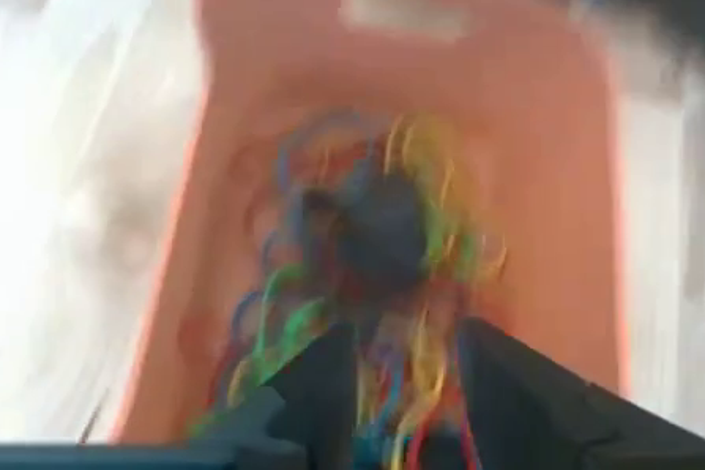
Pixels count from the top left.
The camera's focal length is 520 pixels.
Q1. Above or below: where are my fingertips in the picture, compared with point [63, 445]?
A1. Above

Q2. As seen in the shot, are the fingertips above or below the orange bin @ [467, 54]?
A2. Below

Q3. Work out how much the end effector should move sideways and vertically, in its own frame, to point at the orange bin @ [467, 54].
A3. Right 1.3 in, up 2.5 in

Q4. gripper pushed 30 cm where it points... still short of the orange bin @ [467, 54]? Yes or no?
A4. No

